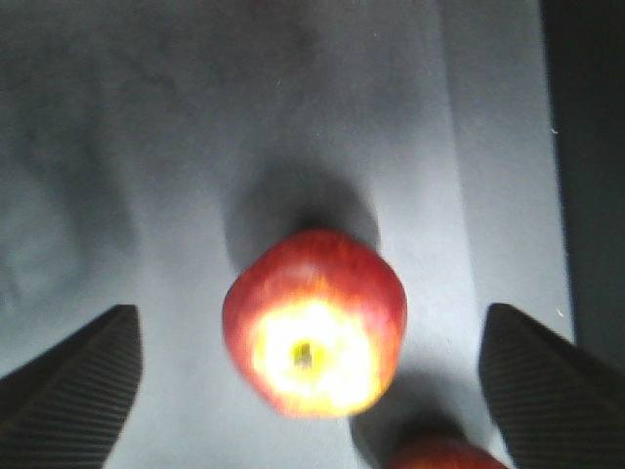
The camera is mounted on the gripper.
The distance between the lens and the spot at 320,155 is 23.0 cm.
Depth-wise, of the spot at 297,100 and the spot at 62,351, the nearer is the spot at 62,351.
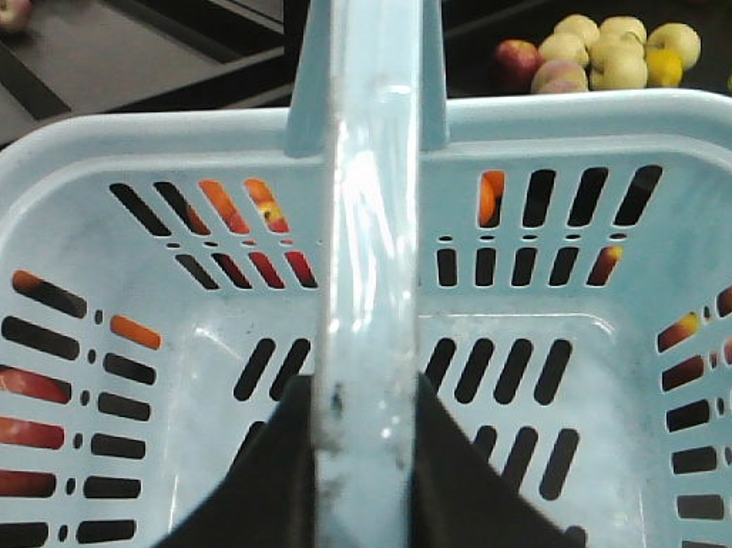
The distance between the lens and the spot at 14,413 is 23.6 cm.
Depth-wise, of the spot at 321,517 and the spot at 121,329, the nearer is the spot at 321,517.
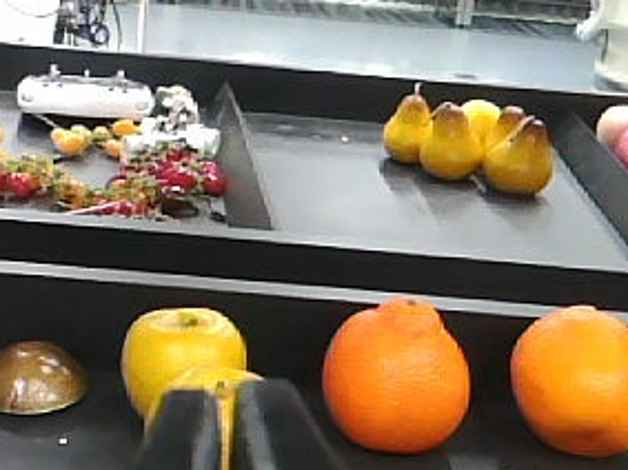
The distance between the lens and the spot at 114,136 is 140.9 cm.
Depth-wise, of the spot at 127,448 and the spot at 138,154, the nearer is the spot at 127,448.
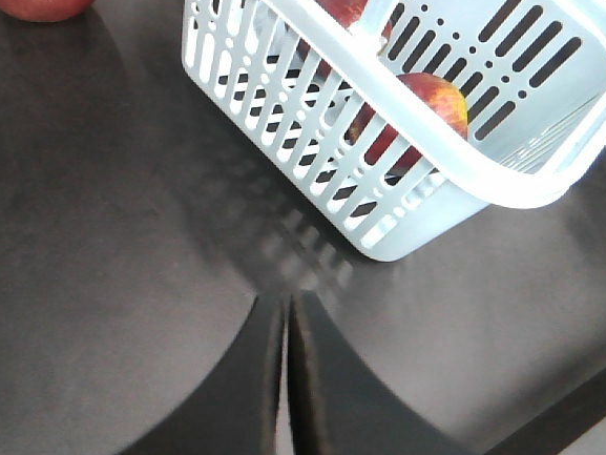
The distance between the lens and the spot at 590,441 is 33.4 cm.
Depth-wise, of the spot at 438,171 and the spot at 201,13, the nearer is the spot at 438,171.
